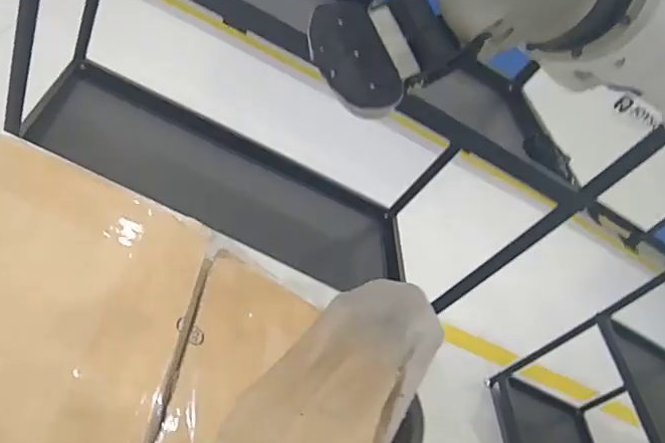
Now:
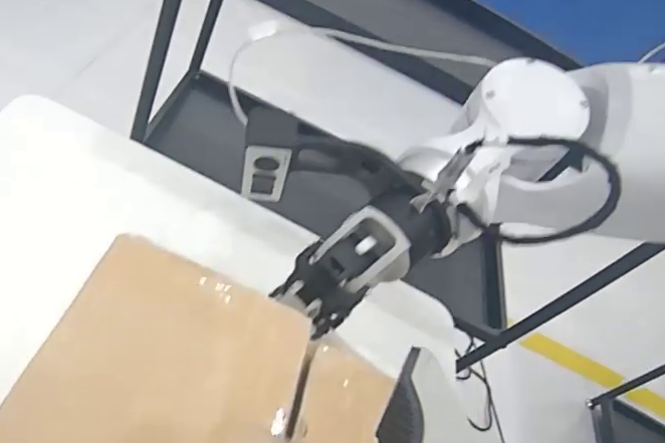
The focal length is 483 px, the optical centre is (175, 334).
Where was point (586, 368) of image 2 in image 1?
[482, 348]
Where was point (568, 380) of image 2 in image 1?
[467, 361]
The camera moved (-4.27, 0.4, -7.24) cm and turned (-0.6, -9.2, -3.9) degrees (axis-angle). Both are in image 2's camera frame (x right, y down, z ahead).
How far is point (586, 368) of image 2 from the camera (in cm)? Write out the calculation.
Same point in image 1: (482, 348)
Lens distortion: too large to triangulate
Depth ≈ 158.4 cm
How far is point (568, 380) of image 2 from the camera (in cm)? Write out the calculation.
Same point in image 1: (467, 361)
Lens distortion: too large to triangulate
Depth ≈ 152.5 cm
